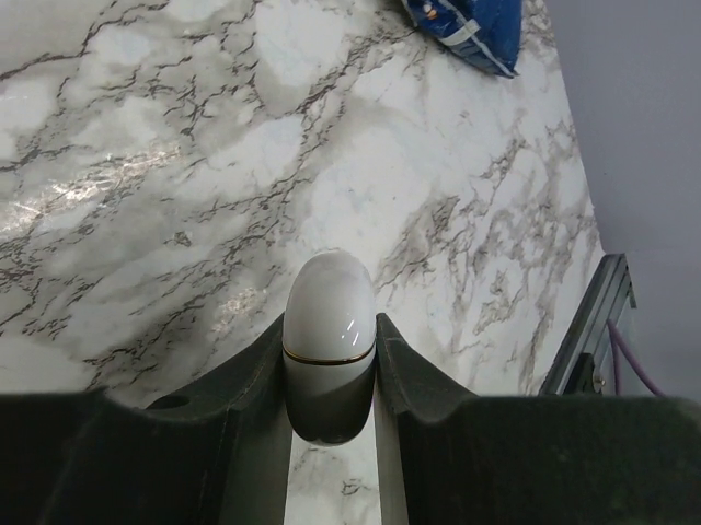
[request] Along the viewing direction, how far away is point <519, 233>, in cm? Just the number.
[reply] 38.3
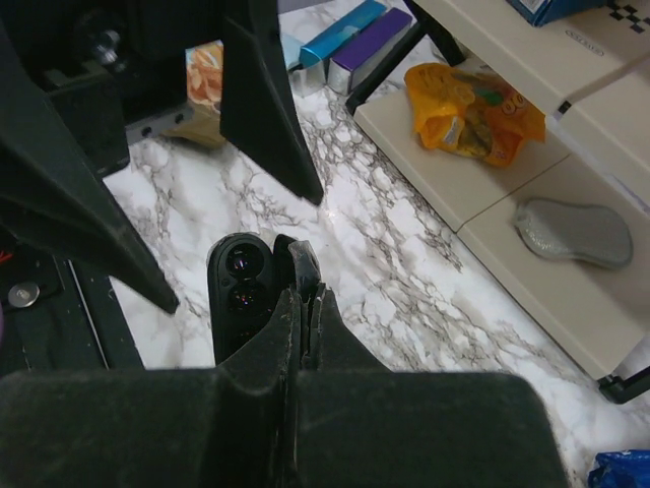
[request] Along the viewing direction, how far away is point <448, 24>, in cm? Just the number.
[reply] 38.4
